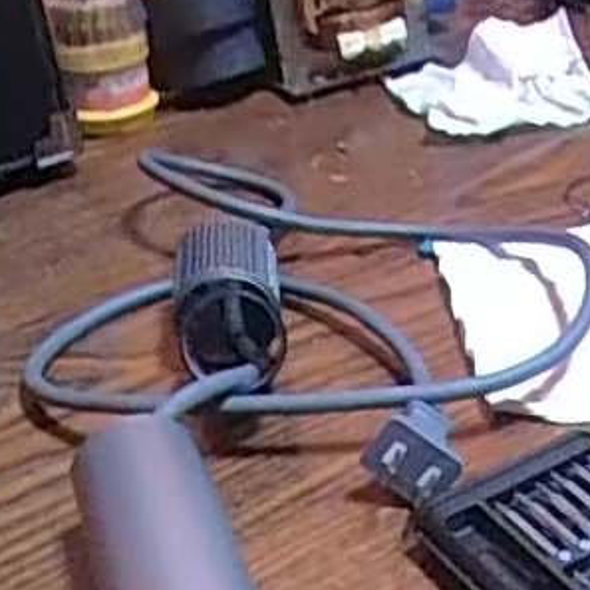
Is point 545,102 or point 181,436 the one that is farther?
point 545,102

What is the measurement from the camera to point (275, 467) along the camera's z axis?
1.236 feet

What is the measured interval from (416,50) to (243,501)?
34.7cm

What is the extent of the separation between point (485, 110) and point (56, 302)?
0.235 m

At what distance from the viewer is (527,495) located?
33.1 cm

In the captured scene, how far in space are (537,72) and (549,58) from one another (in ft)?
0.055

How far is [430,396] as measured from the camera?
36.8 centimetres

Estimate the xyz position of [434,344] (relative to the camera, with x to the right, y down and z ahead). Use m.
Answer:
(0.051, 0.018, 0.431)

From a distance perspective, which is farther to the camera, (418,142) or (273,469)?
(418,142)

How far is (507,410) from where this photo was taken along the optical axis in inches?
15.24

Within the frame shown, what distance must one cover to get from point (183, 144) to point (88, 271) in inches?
4.58

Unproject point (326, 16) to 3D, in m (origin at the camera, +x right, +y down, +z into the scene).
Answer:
(0.017, -0.141, 0.614)

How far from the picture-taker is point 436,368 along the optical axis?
42.5 cm

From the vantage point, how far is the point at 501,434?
38.5 cm

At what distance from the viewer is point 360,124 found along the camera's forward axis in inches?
23.83

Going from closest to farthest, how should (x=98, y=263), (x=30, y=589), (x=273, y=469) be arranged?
(x=30, y=589) → (x=273, y=469) → (x=98, y=263)

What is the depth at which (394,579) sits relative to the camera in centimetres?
32.6

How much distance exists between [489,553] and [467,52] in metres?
0.379

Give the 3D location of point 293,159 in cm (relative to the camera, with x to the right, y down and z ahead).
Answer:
(0.0, -6.4, 57.5)

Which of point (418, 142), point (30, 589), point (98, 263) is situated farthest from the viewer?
point (418, 142)

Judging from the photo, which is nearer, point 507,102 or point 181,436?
point 181,436

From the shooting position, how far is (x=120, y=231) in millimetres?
527

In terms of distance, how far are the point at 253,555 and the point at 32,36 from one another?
292 mm
